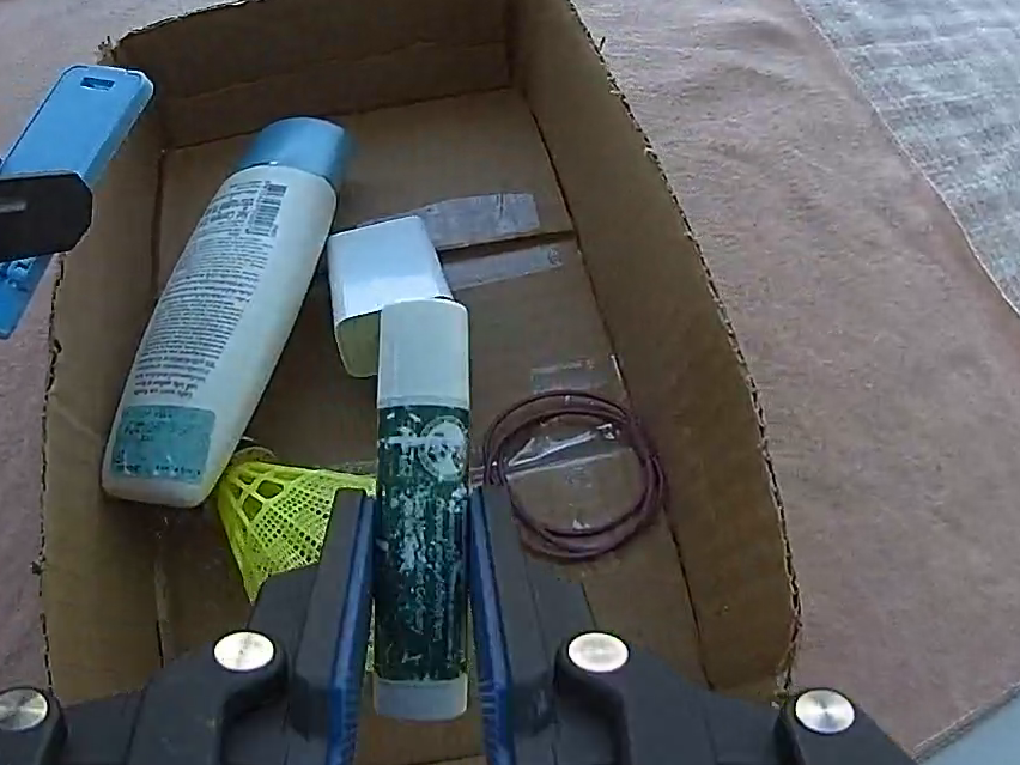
In the sentence 'the white cap @ x=425, y=335 is ___ than the white lotion bottle @ x=238, y=281', which word makes the sentence false, smaller or bigger? Bigger.
To shift a digital zoom from framing the white cap @ x=425, y=335 to framing the white lotion bottle @ x=238, y=281, which horizontal direction must the view pan in the image, left or right? Left.
If depth is the z coordinate along the optical axis, pointing away from the lens, is the depth of the white lotion bottle @ x=238, y=281 lower than that of the white cap @ x=425, y=335? No.
Would a sticker reading 'bigger of the pair' be misplaced if it went on the white cap @ x=425, y=335 rather than the white lotion bottle @ x=238, y=281? Yes.
Imagine looking back at the camera from the far side of the scene. Would the white lotion bottle @ x=238, y=281 be on your left or right compared to the white cap @ x=425, y=335? Right.
